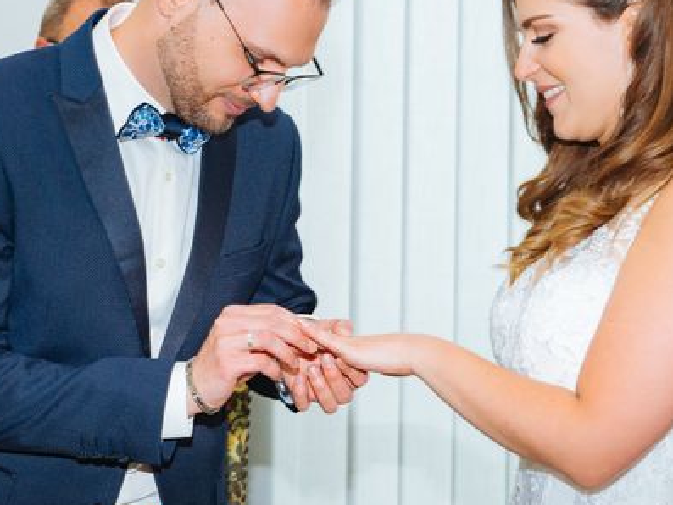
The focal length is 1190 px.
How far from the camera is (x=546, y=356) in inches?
65.9

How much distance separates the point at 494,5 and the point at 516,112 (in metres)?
0.30

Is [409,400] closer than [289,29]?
No

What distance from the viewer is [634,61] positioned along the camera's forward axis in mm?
1692

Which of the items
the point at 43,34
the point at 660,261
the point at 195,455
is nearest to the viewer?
the point at 660,261

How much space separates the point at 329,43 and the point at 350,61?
0.07m

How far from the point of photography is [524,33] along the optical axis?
71.0 inches

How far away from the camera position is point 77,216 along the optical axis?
170 cm

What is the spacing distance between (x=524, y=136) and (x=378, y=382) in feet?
2.61

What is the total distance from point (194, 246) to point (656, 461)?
29.5 inches

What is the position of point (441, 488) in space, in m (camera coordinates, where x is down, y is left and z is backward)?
(0.66, -0.30, -3.32)

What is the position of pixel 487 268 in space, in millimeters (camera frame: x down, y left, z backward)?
(45, -419, -3299)

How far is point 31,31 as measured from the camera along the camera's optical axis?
3273 millimetres

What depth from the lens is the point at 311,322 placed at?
188 cm

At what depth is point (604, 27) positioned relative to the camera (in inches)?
67.0

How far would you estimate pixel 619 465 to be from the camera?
154cm

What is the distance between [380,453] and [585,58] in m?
1.82

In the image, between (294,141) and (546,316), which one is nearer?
(546,316)

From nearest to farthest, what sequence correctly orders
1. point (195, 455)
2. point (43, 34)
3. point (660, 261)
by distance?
1. point (660, 261)
2. point (195, 455)
3. point (43, 34)

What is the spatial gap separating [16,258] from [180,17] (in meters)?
0.44

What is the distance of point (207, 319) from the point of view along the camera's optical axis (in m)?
1.84

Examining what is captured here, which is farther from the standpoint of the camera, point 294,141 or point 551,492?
point 294,141

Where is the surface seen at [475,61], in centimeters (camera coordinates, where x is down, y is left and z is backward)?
(-52, -38, -327)
